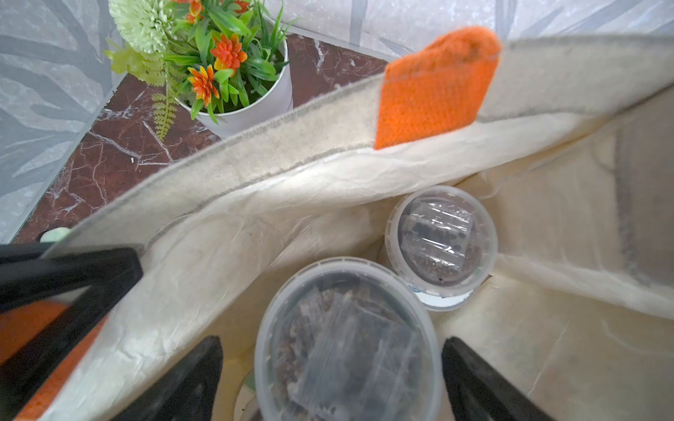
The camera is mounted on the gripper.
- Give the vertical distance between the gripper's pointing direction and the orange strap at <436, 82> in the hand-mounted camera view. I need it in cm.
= up: 8.9
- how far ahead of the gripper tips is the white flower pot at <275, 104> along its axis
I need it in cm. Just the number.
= 21.3
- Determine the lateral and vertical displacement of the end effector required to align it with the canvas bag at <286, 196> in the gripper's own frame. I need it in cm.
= left: 2.2, then up: 4.2
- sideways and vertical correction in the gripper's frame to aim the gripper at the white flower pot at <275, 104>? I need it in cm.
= left: 6.1, then up: 7.1
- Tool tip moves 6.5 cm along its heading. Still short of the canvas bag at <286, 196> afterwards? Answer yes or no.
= no
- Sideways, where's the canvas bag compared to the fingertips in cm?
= left: 2.2
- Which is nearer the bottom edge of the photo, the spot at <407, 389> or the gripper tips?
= the spot at <407, 389>
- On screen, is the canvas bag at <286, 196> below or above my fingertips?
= above
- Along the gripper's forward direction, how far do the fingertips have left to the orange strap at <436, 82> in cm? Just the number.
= 2.3
